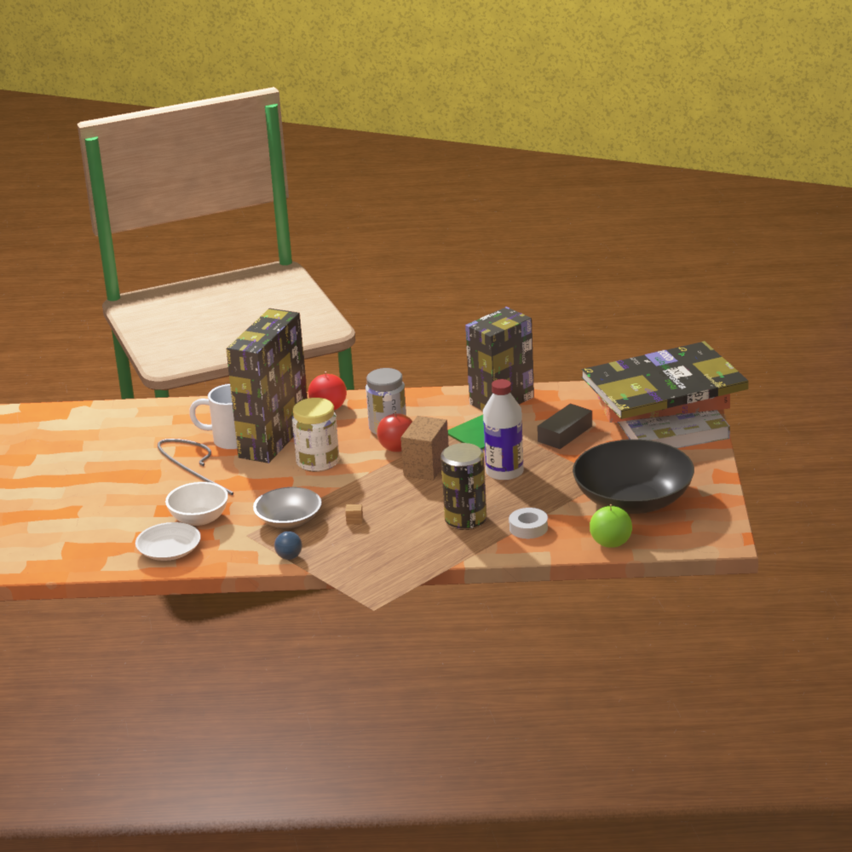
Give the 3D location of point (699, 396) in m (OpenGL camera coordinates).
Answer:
(0.448, 0.048, -3.405)

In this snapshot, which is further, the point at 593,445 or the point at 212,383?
the point at 212,383

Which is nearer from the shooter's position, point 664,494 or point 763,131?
point 664,494

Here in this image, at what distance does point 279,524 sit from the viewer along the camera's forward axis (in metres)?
3.212

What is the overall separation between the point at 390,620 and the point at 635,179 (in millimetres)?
2254

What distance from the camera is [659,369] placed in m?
3.476

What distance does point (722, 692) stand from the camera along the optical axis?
3.824 m

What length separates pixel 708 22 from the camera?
18.866 ft

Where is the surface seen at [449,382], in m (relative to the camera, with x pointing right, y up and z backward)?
(0.056, 0.102, -4.928)

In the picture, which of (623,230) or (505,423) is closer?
(505,423)

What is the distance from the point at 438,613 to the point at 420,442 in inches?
33.35

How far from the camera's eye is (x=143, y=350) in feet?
13.593

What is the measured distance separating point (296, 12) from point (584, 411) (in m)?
3.146

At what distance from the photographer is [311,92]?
20.972 ft

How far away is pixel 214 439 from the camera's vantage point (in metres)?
3.486

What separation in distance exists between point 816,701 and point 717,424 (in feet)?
2.204

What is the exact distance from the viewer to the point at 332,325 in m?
4.198
